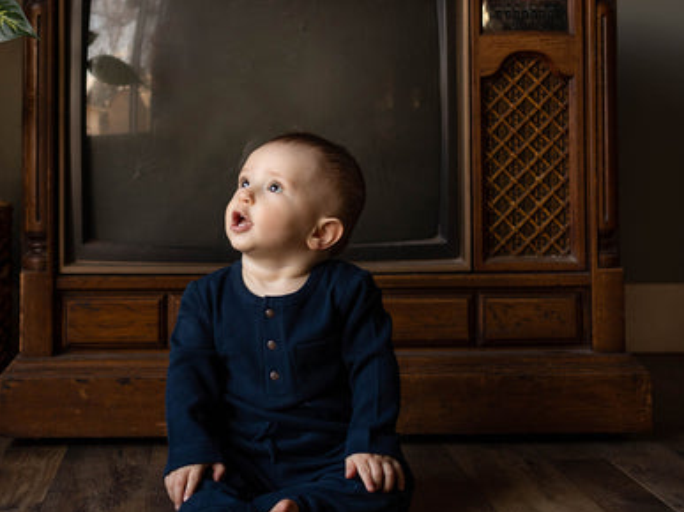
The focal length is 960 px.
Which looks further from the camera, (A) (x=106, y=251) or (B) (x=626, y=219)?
(B) (x=626, y=219)

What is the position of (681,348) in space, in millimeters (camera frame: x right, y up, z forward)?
(837, -229, 2521)

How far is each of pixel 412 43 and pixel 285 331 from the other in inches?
26.0

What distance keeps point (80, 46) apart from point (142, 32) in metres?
0.11

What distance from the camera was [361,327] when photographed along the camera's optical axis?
4.41 feet

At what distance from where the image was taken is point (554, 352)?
1.76 metres

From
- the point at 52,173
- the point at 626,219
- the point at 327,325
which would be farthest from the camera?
the point at 626,219

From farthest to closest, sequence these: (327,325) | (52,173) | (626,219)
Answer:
(626,219)
(52,173)
(327,325)

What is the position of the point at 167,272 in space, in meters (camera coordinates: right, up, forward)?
(-0.31, -0.03, 1.67)

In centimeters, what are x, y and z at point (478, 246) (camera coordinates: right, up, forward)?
(24, 2, 173)

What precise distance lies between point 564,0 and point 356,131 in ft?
1.44

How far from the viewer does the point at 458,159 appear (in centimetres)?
174

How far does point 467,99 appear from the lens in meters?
1.73

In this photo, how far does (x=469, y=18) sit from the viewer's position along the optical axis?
172 cm

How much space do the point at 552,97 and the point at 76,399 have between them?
1.00 metres

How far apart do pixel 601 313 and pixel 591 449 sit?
0.24m

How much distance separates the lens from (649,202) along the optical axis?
2.48m

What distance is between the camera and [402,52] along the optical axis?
1720 millimetres

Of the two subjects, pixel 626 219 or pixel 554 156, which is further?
pixel 626 219

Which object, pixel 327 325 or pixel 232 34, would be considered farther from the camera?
pixel 232 34

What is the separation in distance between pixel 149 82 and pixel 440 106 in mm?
519

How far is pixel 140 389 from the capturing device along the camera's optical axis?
1.63 m

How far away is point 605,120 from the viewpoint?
1747 mm
